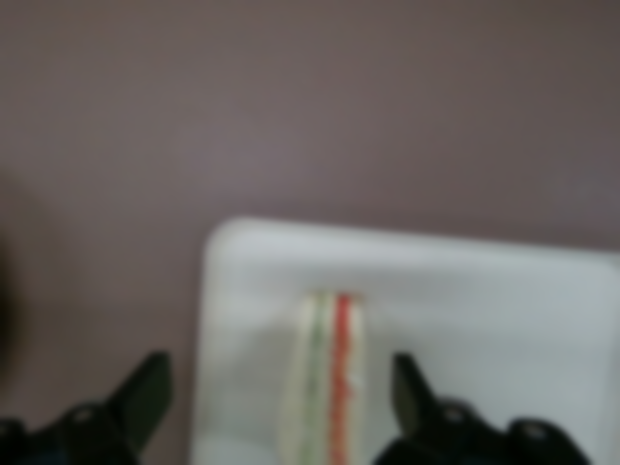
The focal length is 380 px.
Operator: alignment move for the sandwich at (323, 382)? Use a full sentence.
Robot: Pointing the fingers straight at the sandwich at (323, 382) calls for a shift of 21 millimetres to the right and 70 millimetres down.
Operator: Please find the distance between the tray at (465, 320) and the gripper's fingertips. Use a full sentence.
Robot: The tray at (465, 320) is located 219 millimetres from the end effector's fingertips.
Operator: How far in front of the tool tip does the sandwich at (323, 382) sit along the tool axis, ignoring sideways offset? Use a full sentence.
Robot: In the pointing direction, the distance still to close between the jaws and the sandwich at (323, 382) is 98 millimetres.
